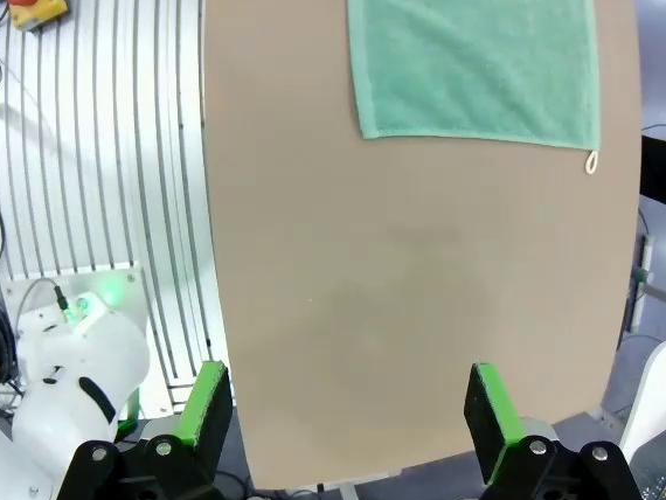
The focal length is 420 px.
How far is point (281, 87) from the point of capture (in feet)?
1.300

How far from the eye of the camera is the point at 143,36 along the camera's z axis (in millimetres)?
471

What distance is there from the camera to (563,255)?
1.680 ft

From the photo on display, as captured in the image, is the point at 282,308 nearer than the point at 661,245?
Yes

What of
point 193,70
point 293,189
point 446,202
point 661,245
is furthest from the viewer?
point 661,245

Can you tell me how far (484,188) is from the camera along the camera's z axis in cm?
46.4

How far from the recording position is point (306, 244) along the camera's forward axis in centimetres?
44.0

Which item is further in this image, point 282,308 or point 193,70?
point 193,70

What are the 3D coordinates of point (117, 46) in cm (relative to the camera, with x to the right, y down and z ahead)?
(-28.9, -27.0, 46.7)

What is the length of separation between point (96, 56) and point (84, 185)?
0.575ft

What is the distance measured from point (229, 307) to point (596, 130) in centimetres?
51.7

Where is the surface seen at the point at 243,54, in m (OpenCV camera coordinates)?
(-0.089, -0.192, 0.381)

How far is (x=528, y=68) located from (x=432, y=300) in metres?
0.306

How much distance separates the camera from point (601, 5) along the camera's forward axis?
438mm

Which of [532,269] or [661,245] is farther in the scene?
[661,245]

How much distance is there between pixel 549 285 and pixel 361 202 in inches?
11.44

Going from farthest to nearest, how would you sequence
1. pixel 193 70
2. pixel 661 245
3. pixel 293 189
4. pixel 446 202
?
pixel 661 245 → pixel 193 70 → pixel 446 202 → pixel 293 189

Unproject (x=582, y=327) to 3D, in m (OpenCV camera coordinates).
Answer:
(0.375, 0.118, 0.554)

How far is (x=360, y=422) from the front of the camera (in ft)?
1.672

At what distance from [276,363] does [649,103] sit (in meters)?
2.036

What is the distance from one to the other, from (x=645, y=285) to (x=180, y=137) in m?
2.017

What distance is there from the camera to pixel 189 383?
596mm

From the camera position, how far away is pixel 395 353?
0.493m
